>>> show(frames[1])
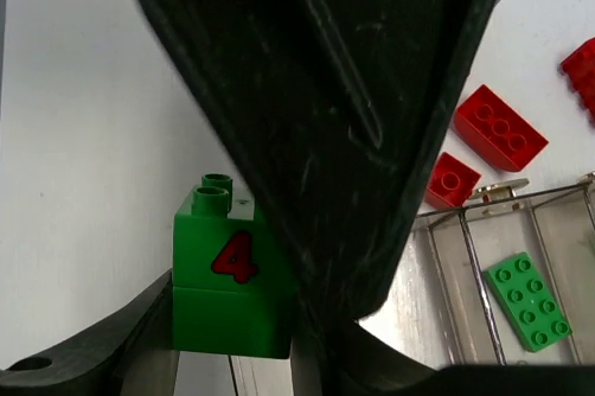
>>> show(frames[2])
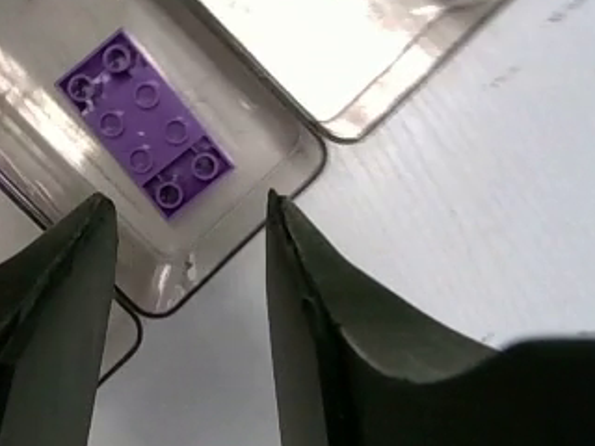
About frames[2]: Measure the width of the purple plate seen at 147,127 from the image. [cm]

~3.2 centimeters.

